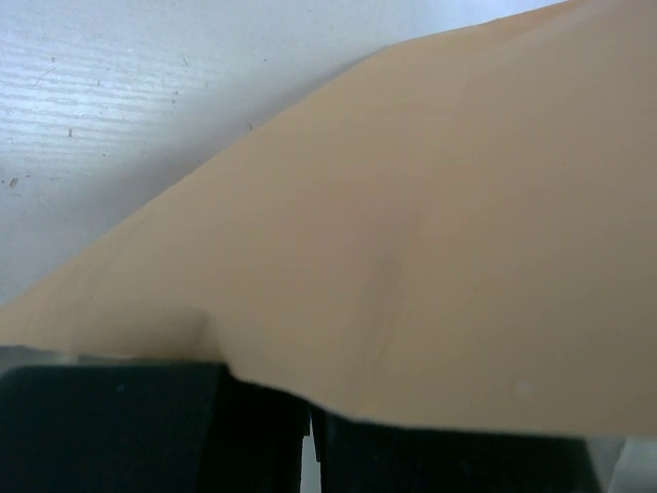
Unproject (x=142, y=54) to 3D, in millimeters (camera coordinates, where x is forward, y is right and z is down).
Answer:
(165, -80, -81)

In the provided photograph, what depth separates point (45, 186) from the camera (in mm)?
151

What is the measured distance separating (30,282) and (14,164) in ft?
0.15

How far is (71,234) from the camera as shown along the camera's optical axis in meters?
0.16

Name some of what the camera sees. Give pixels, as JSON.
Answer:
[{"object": "bag", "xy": [441, 236]}]

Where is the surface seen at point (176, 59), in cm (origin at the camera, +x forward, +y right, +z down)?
(17.4, -7.0, -8.4)

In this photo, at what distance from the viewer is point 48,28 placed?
144mm

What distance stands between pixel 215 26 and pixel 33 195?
4.19 inches

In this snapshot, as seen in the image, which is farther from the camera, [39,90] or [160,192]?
[160,192]

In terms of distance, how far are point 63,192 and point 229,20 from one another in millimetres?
107

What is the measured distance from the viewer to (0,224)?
0.14 m

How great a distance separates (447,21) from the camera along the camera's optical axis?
0.946 ft

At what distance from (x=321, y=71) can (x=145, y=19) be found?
0.09m

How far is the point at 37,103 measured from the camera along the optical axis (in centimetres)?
14.6

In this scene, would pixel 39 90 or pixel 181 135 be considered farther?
pixel 181 135

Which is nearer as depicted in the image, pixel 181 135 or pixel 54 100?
pixel 54 100

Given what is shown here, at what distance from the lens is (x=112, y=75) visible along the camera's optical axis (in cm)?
15.9

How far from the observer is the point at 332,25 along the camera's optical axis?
22.4cm
